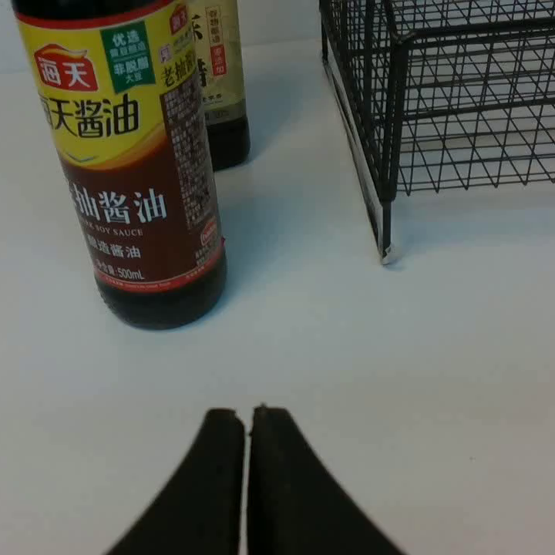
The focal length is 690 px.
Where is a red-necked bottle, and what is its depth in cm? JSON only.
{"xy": [143, 177], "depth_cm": 28.2}
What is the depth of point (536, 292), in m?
0.336
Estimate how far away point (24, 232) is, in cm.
41.3
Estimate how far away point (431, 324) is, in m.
0.328
